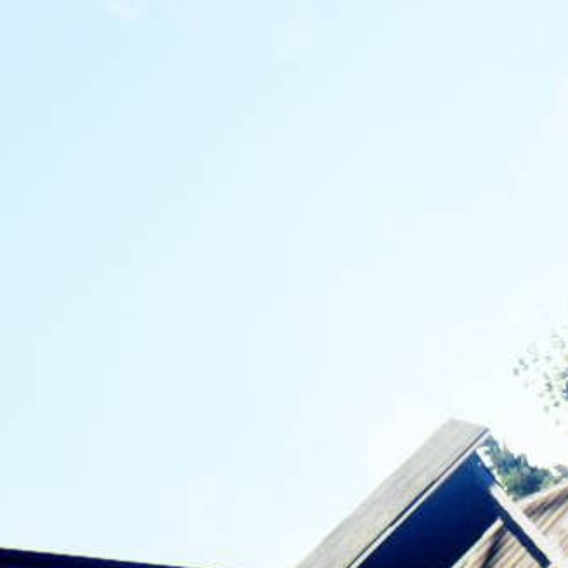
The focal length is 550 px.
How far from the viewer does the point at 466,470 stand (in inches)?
506

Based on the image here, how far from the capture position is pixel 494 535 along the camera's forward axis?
2512 centimetres

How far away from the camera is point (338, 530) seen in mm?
16462

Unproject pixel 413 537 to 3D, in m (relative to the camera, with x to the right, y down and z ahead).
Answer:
(3.27, 5.91, 13.73)

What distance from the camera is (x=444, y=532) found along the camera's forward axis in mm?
15704

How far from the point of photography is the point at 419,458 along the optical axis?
1543cm

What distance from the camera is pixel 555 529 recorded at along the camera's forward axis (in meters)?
24.2

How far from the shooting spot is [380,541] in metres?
11.6

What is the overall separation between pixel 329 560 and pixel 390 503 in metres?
1.87

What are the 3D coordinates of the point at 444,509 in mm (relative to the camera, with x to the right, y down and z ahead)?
(4122, 5442, 13962)

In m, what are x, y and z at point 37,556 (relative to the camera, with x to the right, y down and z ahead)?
(-1.94, 2.20, 5.34)

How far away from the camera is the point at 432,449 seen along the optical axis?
589 inches

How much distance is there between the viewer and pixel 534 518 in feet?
81.0
